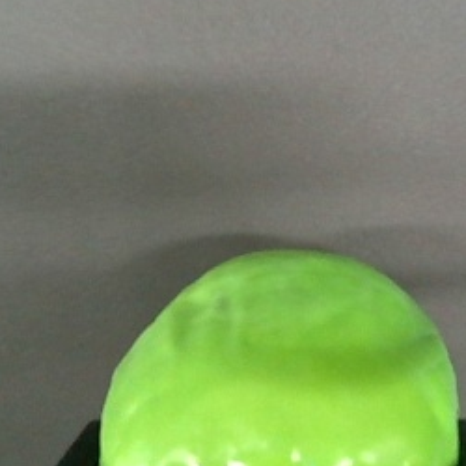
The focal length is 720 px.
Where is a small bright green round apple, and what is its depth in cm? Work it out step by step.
Pixel: (280, 422)
Edges: (101, 451), (455, 451)
Apparent size = 455 - 101 = 354 px
Physical size ≈ 6.2 cm
Depth = focal length * physical size / apparent size = 720 * 6.2 / 354 = 12.6 cm
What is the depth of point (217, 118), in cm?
18.1
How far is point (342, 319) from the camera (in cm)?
13.2
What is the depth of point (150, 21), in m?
0.17
